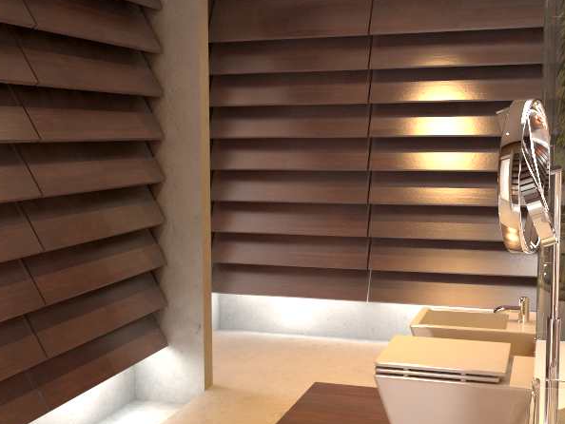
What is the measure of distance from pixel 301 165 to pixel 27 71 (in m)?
2.36

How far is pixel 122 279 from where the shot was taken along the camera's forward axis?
3.40m

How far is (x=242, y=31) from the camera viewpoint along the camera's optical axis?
16.3 feet

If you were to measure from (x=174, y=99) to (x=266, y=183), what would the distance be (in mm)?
1405

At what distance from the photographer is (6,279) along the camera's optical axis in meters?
2.76

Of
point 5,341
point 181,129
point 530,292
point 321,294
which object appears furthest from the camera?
point 321,294

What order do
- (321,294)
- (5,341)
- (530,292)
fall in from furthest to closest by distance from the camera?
(321,294) → (530,292) → (5,341)

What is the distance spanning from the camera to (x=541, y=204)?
36.9 inches

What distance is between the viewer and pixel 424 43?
4715mm

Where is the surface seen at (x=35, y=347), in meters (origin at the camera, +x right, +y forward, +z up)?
(-0.85, 2.86, -0.47)

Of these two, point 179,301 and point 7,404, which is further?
point 179,301

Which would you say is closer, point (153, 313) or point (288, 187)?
point (153, 313)

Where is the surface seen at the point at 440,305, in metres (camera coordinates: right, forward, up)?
(0.88, 4.75, -0.52)

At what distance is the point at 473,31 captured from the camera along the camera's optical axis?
4664 mm

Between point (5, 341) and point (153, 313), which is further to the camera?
point (153, 313)

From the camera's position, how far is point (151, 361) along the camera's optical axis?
3884mm

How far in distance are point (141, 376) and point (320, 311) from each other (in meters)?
1.53

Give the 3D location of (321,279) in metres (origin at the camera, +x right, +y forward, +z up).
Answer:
(0.23, 5.00, -0.40)

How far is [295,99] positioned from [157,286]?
1603 millimetres

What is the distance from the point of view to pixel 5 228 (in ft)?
8.95

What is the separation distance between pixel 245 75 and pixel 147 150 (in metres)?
1.47

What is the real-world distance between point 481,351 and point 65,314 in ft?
4.92

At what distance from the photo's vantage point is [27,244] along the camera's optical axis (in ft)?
9.15
